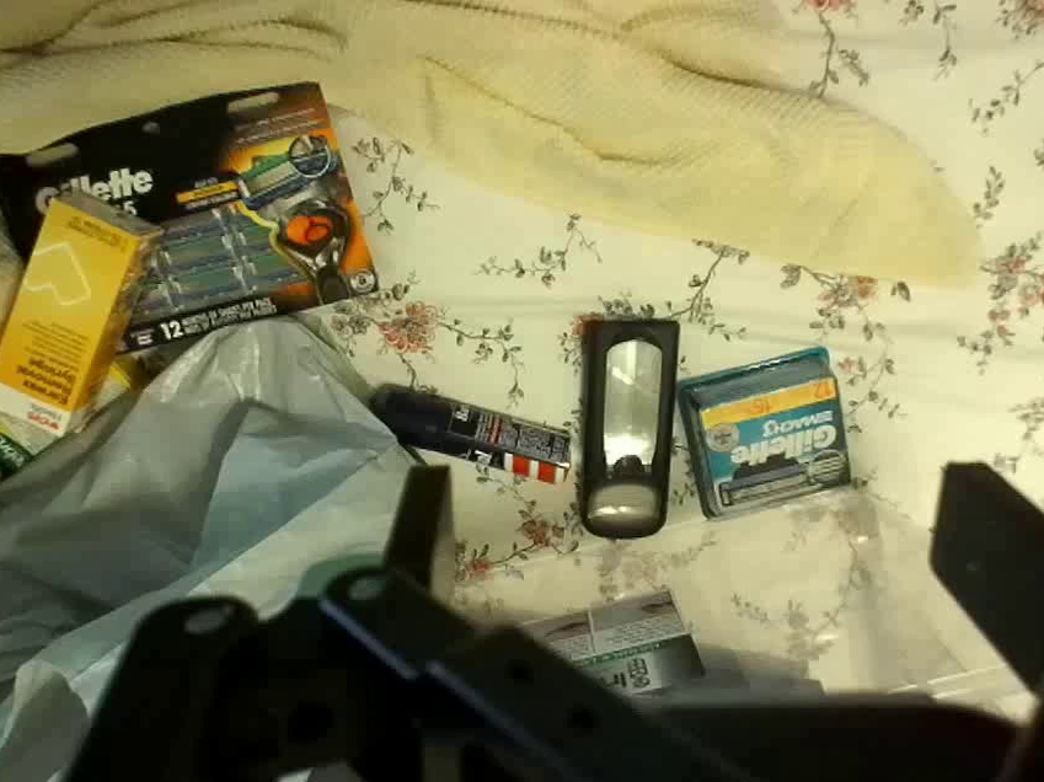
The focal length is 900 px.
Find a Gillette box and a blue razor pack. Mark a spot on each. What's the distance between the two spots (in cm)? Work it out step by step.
Gillette box: at (220, 166), depth ~ 53.1 cm
Blue razor pack: at (761, 410), depth ~ 57.0 cm
Offset in the image plane ~ 35.9 cm
Depth offset = 57.0 - 53.1 = 3.9 cm
Straight-line distance = sqrt(offset in the image plane**2 + depth offset**2) = sqrt(35.9**2 + 3.9**2) = 36.1 cm
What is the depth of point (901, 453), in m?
0.606
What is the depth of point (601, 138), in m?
0.508
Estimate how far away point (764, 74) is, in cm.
52.1
